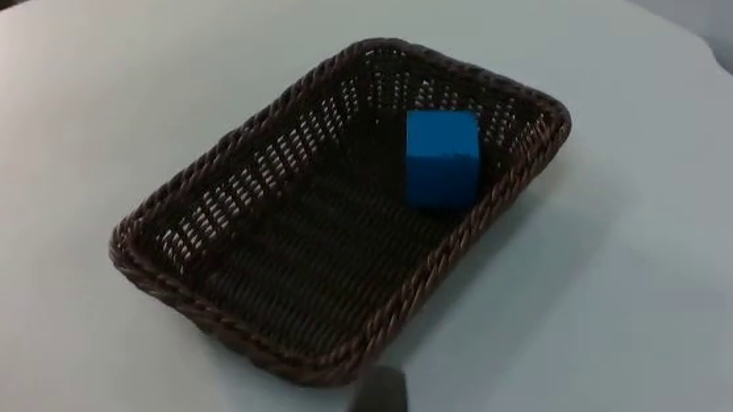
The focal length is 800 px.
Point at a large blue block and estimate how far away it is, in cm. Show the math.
Position in the image: (442, 154)
Endpoints: (443, 111), (443, 208)
Span in the image = 208 - 111 = 97 px
True span ≈ 6.9 cm
Distance = focal length · true span / span in the image = 800 · 6.9 / 97 = 56.9 cm
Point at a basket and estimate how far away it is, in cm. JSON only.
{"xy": [490, 206], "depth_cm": 50.2}
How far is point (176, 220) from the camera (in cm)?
53.2
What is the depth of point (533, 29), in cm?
75.9
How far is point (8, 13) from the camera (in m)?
0.79
